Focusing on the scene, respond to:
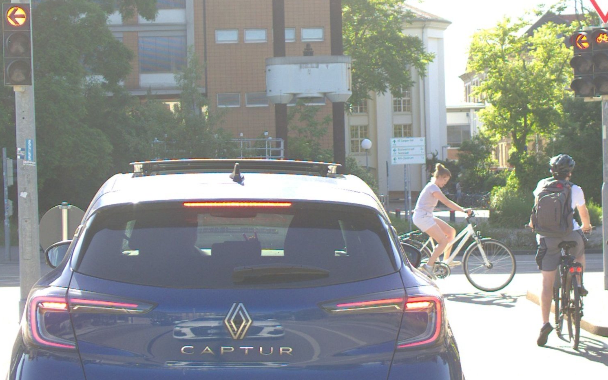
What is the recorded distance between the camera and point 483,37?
78.7 meters

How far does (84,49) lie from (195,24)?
26038 millimetres

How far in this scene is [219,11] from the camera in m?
79.4

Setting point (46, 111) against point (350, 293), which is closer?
point (350, 293)

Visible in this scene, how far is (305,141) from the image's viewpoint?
63.8m

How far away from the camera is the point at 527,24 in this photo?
239 feet

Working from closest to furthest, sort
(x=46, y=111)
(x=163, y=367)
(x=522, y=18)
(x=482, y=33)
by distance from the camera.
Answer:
(x=163, y=367) → (x=46, y=111) → (x=522, y=18) → (x=482, y=33)

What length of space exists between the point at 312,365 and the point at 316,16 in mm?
75525

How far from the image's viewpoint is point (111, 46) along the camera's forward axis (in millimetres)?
59111

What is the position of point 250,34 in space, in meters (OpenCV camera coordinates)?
(-3.01, -8.76, 79.49)

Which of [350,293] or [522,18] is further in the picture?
[522,18]

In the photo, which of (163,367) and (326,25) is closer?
(163,367)

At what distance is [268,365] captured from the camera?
483 centimetres

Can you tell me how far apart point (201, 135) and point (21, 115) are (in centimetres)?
1301

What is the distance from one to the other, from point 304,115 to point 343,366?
6262 cm

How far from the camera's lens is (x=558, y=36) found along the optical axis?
239 feet

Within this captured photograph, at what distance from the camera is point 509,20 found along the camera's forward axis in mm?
79701

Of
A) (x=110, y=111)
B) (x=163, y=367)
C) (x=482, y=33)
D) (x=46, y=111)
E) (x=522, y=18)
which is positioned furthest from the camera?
(x=482, y=33)

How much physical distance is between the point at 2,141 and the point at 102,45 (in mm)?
6195

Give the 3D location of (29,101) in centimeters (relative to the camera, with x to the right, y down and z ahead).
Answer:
(-1030, -330, 5243)

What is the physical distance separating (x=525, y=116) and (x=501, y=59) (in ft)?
13.8

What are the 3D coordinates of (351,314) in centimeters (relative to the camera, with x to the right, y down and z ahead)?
(17, 44, 492)

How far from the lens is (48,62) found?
175 feet
